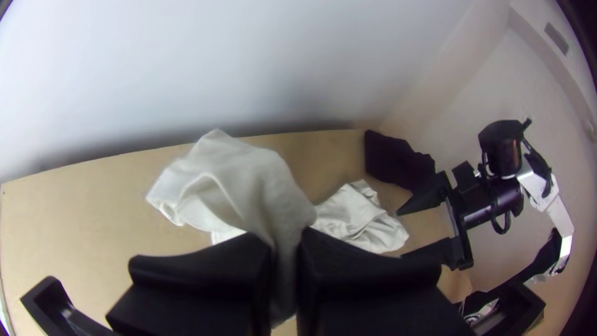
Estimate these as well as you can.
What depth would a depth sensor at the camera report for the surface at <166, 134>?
roughly 46.8 centimetres

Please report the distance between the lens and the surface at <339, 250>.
roughly 6.3 centimetres

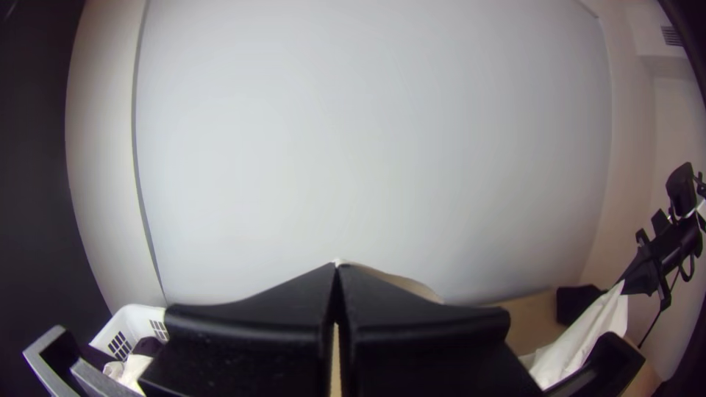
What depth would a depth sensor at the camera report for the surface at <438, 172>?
roughly 63.0 centimetres

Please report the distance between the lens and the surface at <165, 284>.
roughly 76.9 centimetres

